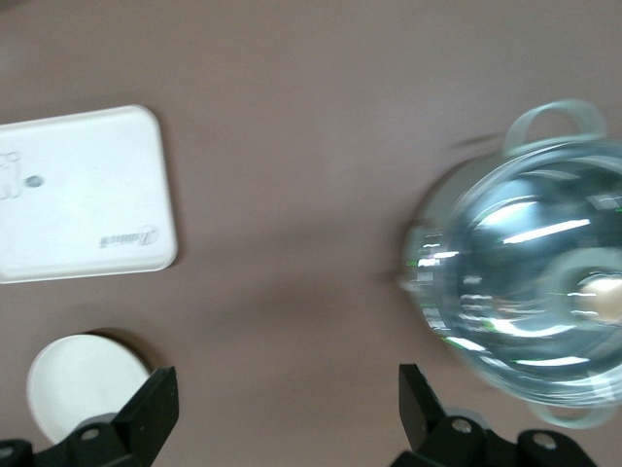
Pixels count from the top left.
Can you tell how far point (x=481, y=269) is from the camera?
16.6 in.
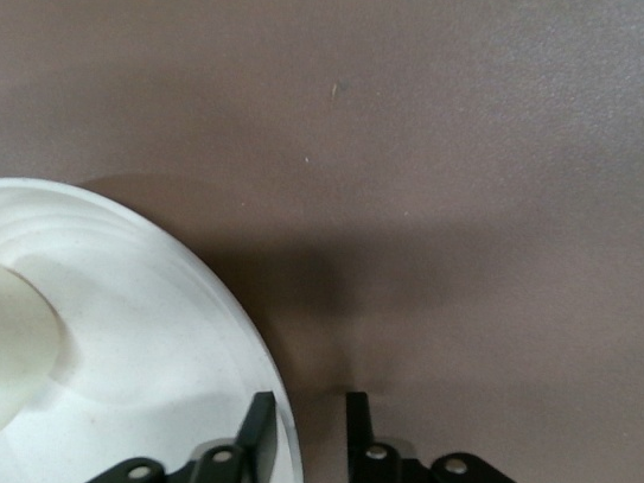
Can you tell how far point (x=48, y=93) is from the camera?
6.9 in.
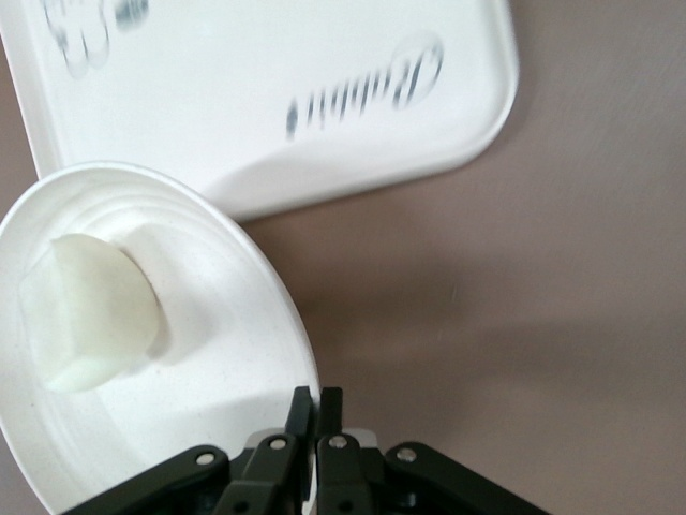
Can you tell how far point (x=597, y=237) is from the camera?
7.1 in.
